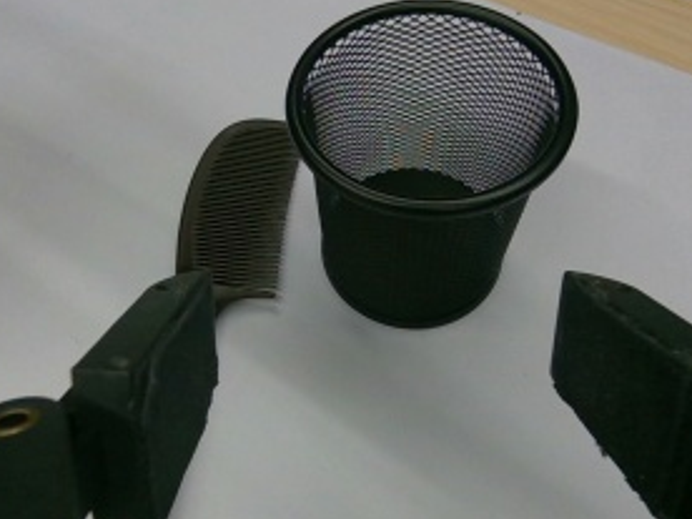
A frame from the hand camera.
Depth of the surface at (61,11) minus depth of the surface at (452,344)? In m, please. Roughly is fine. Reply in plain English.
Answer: Just about 0.12m.
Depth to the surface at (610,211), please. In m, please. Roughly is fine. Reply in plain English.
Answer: Estimated at 0.26m.
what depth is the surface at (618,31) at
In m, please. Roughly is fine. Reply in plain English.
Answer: Around 0.35m.
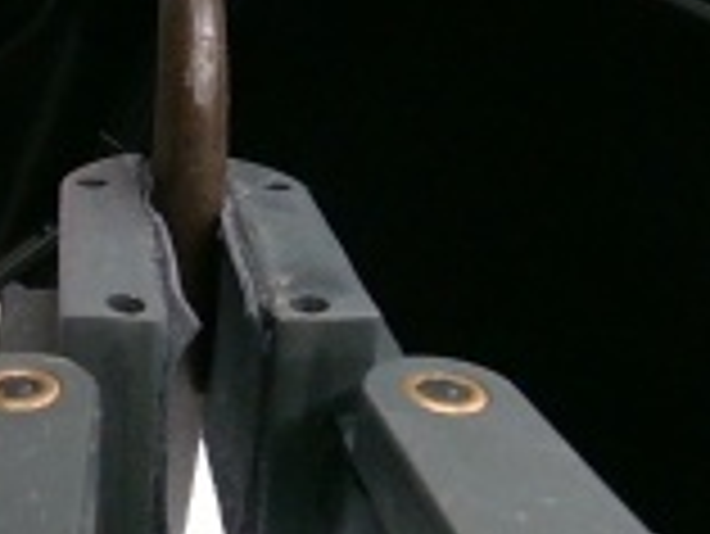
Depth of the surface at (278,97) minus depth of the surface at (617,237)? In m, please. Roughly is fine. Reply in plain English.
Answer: Just about 0.22m.
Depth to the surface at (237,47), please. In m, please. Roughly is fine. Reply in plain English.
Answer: Estimated at 1.47m.
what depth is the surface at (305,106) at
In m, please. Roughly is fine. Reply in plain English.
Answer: Around 1.41m.
